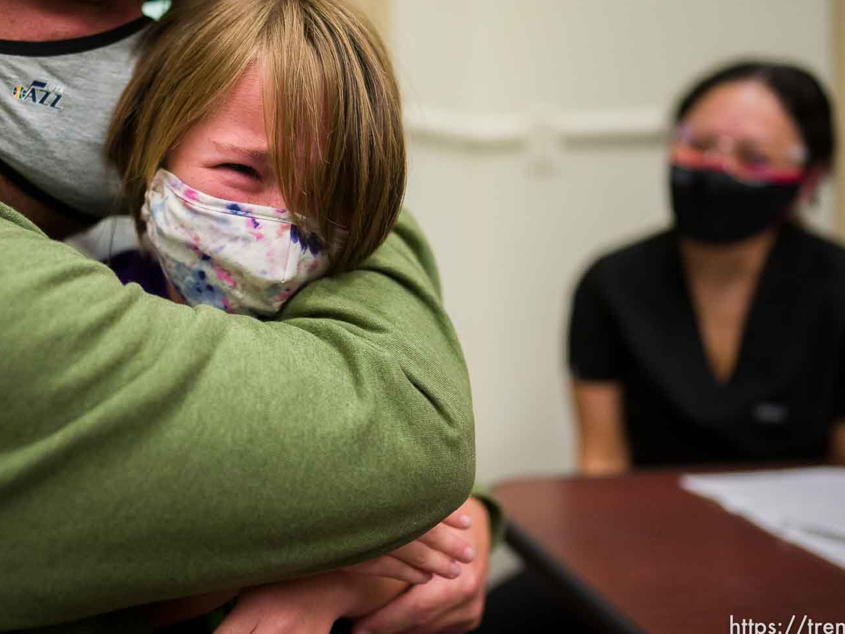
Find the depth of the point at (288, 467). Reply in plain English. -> The camera is separated from the point at (288, 467) by 19.4in.
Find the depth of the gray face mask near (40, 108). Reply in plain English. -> The camera is separated from the gray face mask near (40, 108) by 25.6in.
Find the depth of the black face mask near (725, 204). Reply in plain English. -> The camera is separated from the black face mask near (725, 204) by 45.8in.
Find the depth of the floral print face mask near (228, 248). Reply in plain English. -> The camera is separated from the floral print face mask near (228, 248) by 24.4in.
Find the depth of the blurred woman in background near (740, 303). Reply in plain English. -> The camera is separated from the blurred woman in background near (740, 303) by 47.0in.
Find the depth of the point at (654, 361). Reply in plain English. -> The camera is separated from the point at (654, 361) by 46.0in.
